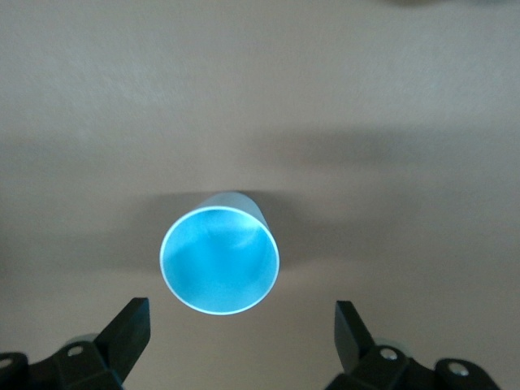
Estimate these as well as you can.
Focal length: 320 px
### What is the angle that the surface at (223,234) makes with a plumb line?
~84 deg

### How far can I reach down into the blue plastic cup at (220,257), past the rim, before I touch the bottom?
~0.076 m

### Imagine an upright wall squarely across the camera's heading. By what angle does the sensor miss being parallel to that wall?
~75 deg

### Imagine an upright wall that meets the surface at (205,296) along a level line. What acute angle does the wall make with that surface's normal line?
~81 deg

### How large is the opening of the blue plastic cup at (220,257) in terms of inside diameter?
~0.074 m

